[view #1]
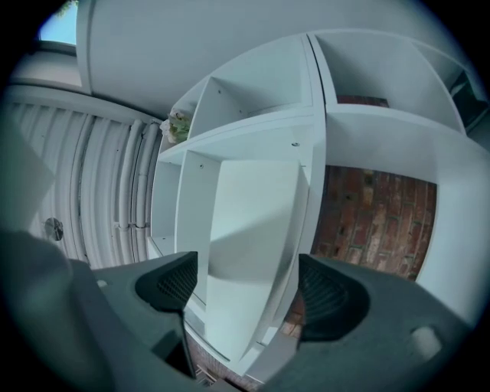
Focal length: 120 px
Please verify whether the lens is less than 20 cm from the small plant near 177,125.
no

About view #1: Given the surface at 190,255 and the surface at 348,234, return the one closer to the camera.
surface at 190,255

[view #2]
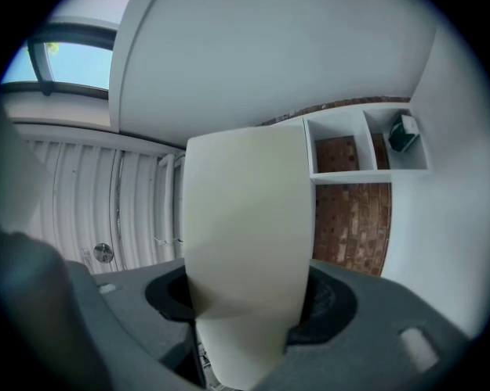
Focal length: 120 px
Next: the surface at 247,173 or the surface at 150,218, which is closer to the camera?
surface at 247,173

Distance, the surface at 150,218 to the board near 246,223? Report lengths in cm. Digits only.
186.8

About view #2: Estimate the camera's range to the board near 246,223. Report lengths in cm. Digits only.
7.1

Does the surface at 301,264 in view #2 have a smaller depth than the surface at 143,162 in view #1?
yes

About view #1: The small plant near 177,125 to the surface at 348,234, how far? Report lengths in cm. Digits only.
82.7

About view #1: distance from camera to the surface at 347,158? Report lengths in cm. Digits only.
22.9

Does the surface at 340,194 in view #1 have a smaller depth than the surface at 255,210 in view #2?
no

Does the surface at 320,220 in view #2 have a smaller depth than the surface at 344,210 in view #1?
no

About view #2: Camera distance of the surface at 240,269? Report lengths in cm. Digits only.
6.9

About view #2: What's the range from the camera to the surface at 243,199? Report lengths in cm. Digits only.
7.2

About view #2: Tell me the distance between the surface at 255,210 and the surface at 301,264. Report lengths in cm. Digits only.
4.7

